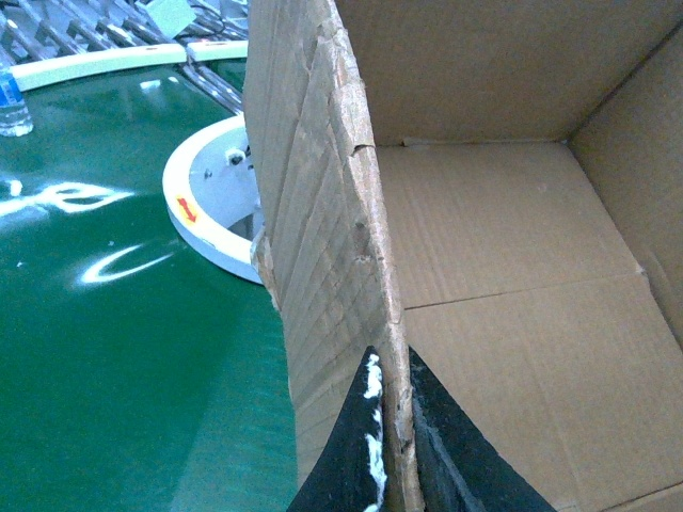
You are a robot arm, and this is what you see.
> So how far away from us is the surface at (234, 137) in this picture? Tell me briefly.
33.2 inches from the camera.
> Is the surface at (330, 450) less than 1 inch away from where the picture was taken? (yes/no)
No
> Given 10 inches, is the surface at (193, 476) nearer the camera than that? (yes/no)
No
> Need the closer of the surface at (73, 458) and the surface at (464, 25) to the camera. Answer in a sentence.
Pretty sure it's the surface at (464, 25).
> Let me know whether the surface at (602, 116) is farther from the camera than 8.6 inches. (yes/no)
Yes
